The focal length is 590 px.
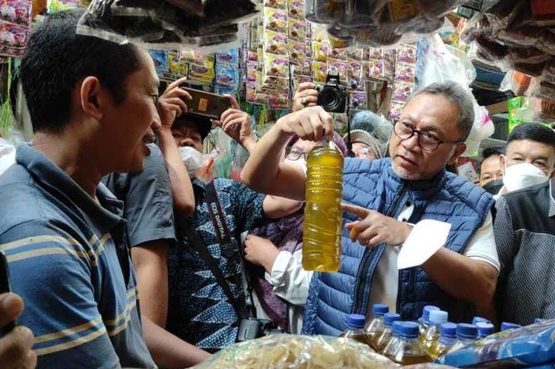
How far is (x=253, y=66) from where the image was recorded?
3.59 metres

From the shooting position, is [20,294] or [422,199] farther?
[422,199]

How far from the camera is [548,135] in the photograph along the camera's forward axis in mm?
3321

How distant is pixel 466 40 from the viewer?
1701 mm

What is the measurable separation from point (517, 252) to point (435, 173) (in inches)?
20.2

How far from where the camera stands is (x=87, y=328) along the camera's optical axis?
1.05 metres

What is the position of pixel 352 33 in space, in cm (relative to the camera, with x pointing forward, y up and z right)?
(139, 35, 18)

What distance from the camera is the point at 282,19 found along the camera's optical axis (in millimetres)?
3475

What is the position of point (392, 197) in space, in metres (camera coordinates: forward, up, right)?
(2.14, -0.05, 0.42)

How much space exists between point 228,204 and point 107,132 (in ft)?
4.02

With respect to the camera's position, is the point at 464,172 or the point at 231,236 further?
the point at 464,172

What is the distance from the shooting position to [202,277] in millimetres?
2295

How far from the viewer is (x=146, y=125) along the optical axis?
1.37 metres

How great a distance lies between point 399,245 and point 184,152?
3.75 feet

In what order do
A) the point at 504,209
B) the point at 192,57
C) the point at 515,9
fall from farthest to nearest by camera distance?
the point at 192,57 → the point at 504,209 → the point at 515,9

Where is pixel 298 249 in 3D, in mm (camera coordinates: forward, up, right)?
(2568, -281, 90)

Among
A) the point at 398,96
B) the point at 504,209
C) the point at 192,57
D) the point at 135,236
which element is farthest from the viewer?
the point at 398,96

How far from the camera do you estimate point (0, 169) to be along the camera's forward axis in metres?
2.39

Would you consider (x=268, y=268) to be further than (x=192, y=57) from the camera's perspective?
No

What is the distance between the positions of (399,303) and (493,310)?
408 mm

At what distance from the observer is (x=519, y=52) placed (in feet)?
5.47

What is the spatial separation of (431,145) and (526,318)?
2.54ft

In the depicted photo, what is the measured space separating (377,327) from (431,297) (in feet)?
2.44
